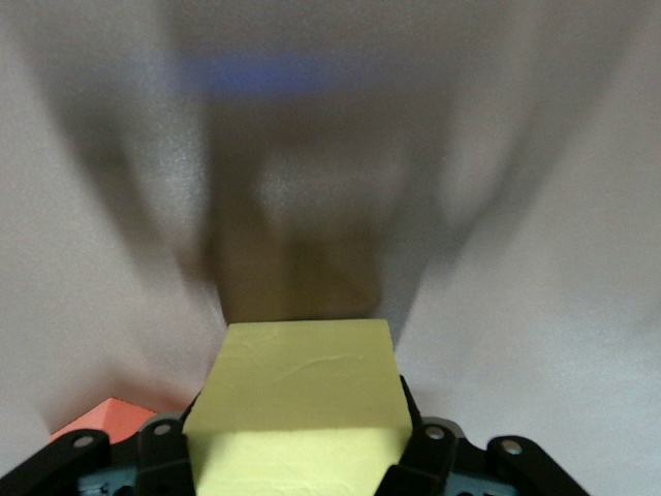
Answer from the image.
**Question:** How far off is the yellow block near (302, 398) from whoever took this picture? Answer in a sentence.
**Answer:** Measured from the camera, the yellow block near (302, 398) is 12.1 cm away.

**Question:** Range to the spot at (179, 255)? Answer in a sentence.
**Answer:** The camera sees the spot at (179, 255) at a depth of 13.5 cm.

**Question:** What's the depth to the spot at (289, 385)? Answer in a sentence.
**Answer:** The spot at (289, 385) sits 12.6 cm from the camera.

**Question:** I'd like the distance from the camera to the spot at (350, 55). Answer in a sentence.
**Answer:** By my estimate, the spot at (350, 55) is 9.7 cm from the camera.

